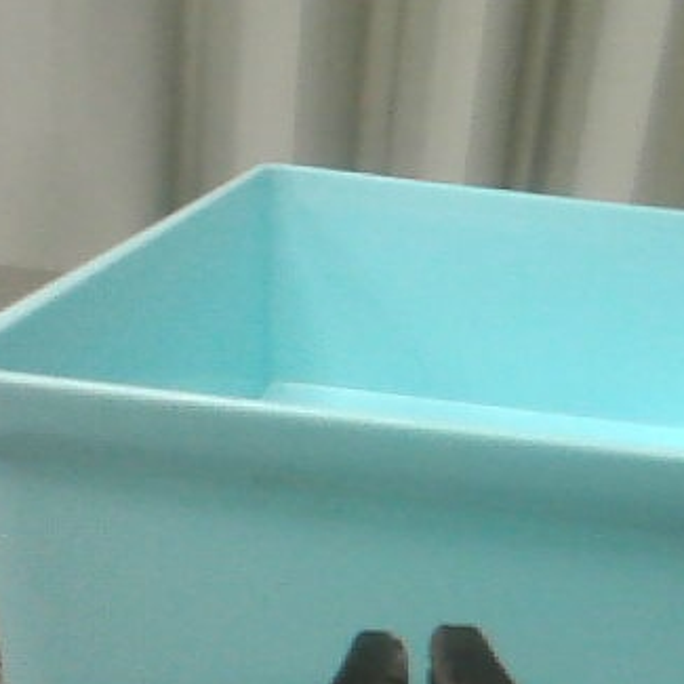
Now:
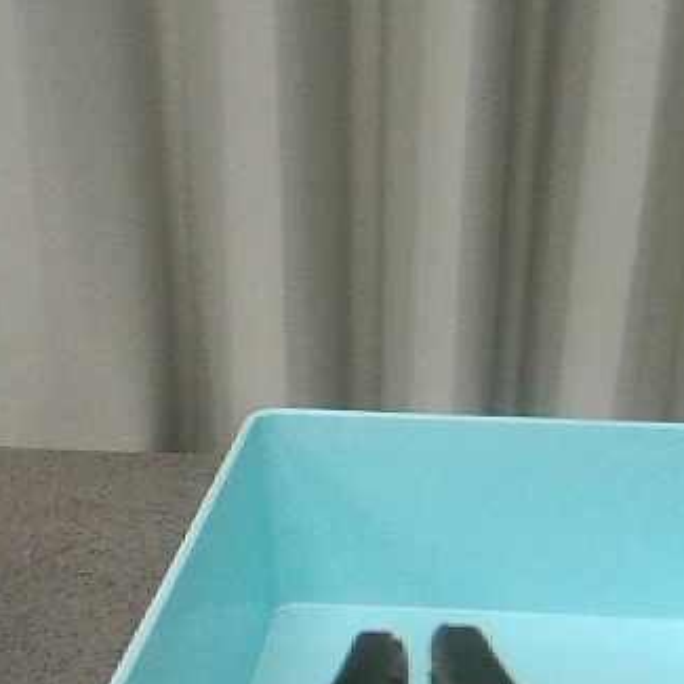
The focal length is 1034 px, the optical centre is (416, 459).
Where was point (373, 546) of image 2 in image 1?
[375, 324]
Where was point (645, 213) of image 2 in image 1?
[667, 66]
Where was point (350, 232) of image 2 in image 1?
[369, 71]
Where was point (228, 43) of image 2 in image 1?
out of view
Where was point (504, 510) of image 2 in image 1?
[512, 293]
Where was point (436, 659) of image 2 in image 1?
on the gripper
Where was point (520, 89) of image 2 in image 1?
out of view
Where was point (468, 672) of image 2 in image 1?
on the gripper
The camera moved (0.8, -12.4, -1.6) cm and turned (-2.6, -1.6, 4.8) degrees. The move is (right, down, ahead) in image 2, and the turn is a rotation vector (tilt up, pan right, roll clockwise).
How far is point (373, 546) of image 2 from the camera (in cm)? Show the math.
In image 1: (375, 324)
Lens distortion: small
Without the rotation = (375, 324) rotated by (2.6, 1.6, -4.8) degrees = (390, 279)
Disparity in y = 279 − 546 = -267 px
Pixels from centre = 279 − 459 = -180 px
Depth = (focal length × move down − pixels from centre × move ahead) ÷ disparity = (1034 × (-12.4) − (-180) × (-1.6)) ÷ (-267) = (-12821.6 − 288) ÷ (-267) = -13109.6 ÷ (-267) = 49.1 cm
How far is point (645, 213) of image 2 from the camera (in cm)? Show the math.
In image 1: (667, 66)
Lens distortion: small
Without the rotation = (667, 66) rotated by (2.6, 1.6, -4.8) degrees = (666, -13)
Disparity in y = -13 − 213 = -226 px
Pixels from centre = -13 − 459 = -472 px
Depth = (focal length × move down − pixels from centre × move ahead) ÷ disparity = (1034 × (-12.4) − (-472) × (-1.6)) ÷ (-226) = (-12821.6 − 755.2) ÷ (-226) = -13576.8 ÷ (-226) = 60.1 cm
